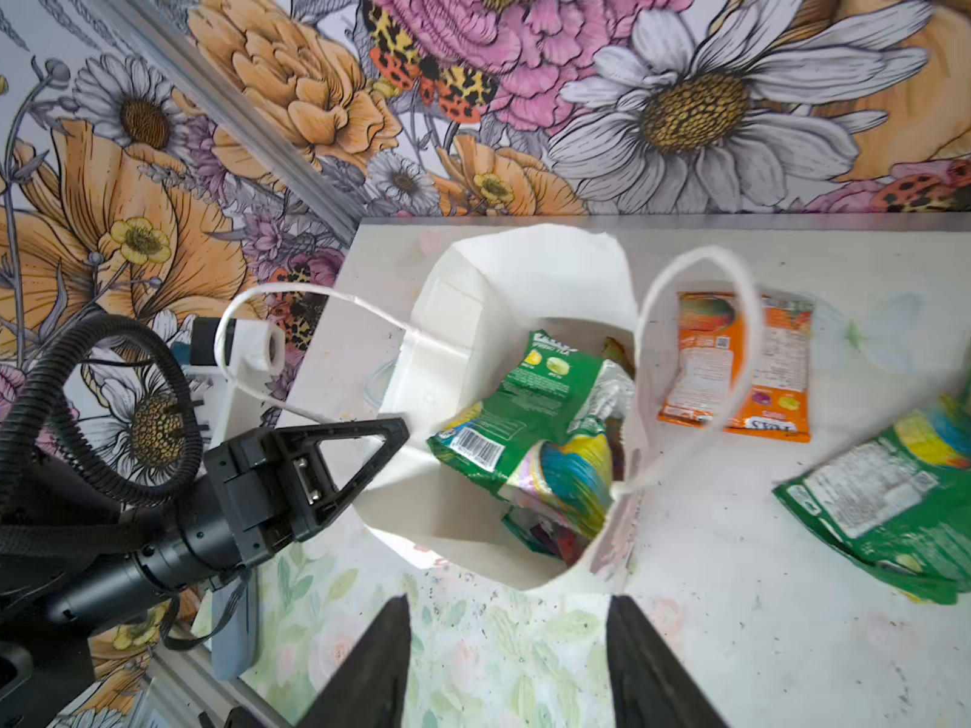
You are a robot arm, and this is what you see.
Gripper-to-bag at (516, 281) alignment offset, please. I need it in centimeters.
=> Move the gripper 1.1cm to the right and 1.3cm up.
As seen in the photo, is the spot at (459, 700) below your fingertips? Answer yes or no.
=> Yes.
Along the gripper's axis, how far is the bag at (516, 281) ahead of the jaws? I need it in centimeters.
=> That'd be 25.1cm.
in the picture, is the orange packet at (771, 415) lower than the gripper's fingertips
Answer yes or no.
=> No.
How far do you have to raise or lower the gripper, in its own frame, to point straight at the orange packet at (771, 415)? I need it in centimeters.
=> The gripper's vertical error to the orange packet at (771, 415), expressed in its own frame, is 11.4cm down.
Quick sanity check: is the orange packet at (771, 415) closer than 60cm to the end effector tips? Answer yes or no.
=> Yes.
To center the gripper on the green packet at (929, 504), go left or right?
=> The green packet at (929, 504)? right.
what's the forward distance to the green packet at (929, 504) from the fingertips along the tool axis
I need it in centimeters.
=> Close to 17.7cm.
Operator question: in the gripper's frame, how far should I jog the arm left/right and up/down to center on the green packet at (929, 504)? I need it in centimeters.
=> Aligning the claw with the green packet at (929, 504) in the gripper frame takes 32.8cm to the right and 12.9cm down.
